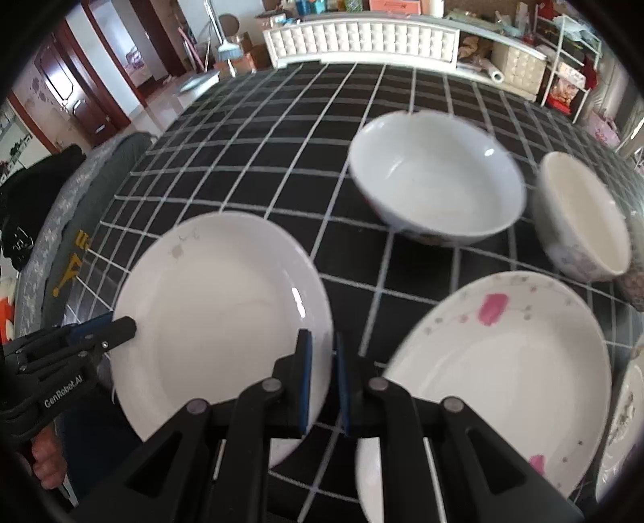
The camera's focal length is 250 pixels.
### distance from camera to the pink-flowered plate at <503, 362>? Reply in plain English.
11.5 cm or so.

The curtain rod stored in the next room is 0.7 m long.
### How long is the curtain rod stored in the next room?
The curtain rod is 0.7 m long.

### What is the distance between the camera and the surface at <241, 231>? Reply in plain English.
Maybe 15.5 cm.

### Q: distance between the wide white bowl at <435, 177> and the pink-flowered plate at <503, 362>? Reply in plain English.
I get 13.7 cm.

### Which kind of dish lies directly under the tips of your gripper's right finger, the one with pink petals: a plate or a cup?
Plate

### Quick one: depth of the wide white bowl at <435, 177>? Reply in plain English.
The wide white bowl at <435, 177> sits about 15.9 cm away.

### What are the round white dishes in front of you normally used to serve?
Food

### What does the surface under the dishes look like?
Black with a white grid

